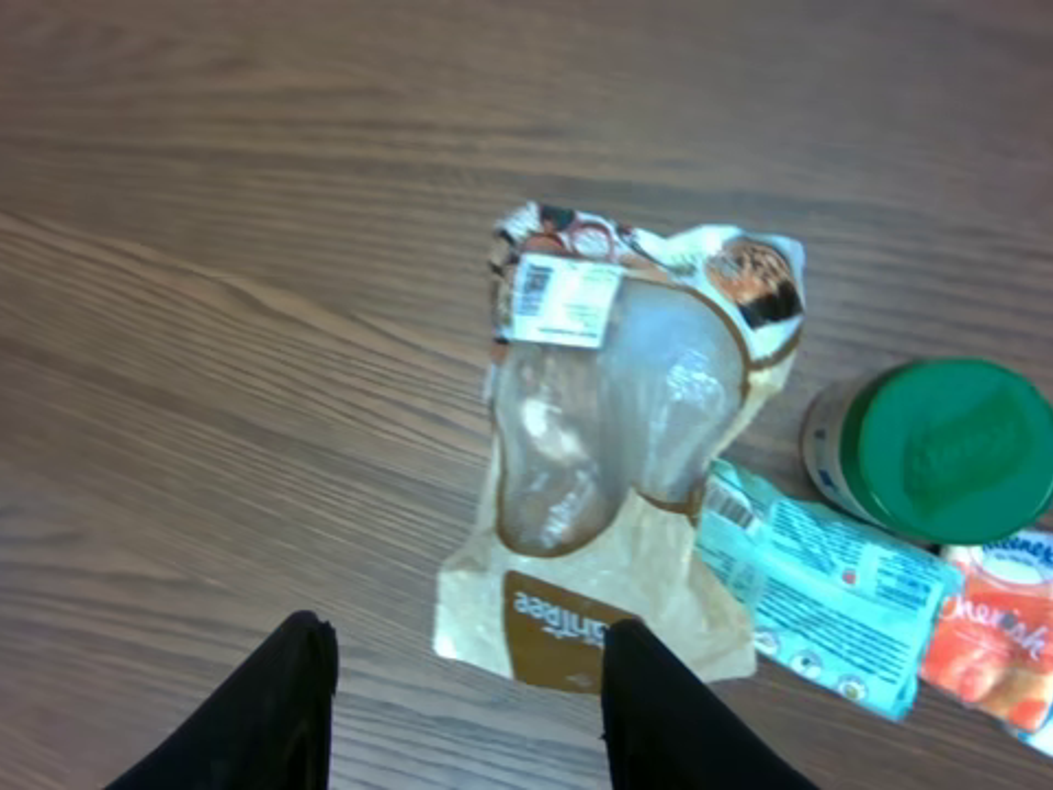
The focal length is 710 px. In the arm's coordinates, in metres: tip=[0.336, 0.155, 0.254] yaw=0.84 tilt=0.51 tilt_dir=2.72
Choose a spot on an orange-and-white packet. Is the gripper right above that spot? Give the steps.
Orange-and-white packet: pixel (1021, 622)
Where the gripper would land: (570, 502)
Error right in the image: about 0.177 m
Error up in the image: about -0.043 m
Image right, in the arm's axes = (cos(yaw), sin(yaw)) = (cos(0.84), sin(0.84)) = (0.667, 0.745)
Image up, in the arm's axes = (-sin(yaw), cos(yaw)) = (-0.745, 0.667)
Move = error right * image right + error up * image up = 0.177 * (0.667, 0.745) + (-0.043) * (-0.745, 0.667) = (0.150, 0.103) m
Target = tip + move = (0.336, 0.155) + (0.150, 0.103) = (0.486, 0.258) m
Distance to move = sqrt(0.150^2 + 0.103^2) = 0.182 m
Lined up (within 0.02 m)? 0.182 >= 0.02, so no
